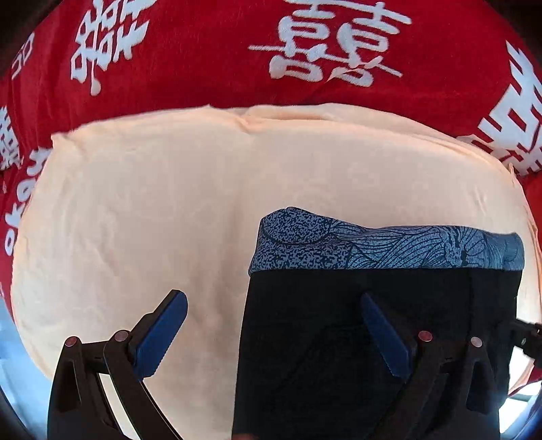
Which is farther away in this picture, the point at (148, 294) or the point at (271, 294)?
A. the point at (271, 294)
B. the point at (148, 294)
B. the point at (148, 294)

What depth does the camera see the point at (356, 103) at?
A. 32.8 cm
B. 22.6 cm
B. 22.6 cm

How distant is the point at (272, 403) from the point at (121, 206)?
A. 23.4 cm
B. 11.1 cm
C. 5.3 cm
A. 23.4 cm

What's the range from the camera to the point at (272, 280)?
A. 20.7 cm
B. 10.9 cm
B. 10.9 cm

Give the depth of the point at (272, 403) relative to the camera.
A. 4.9 cm
B. 12.7 cm
C. 20.5 cm
D. 7.9 cm
D. 7.9 cm

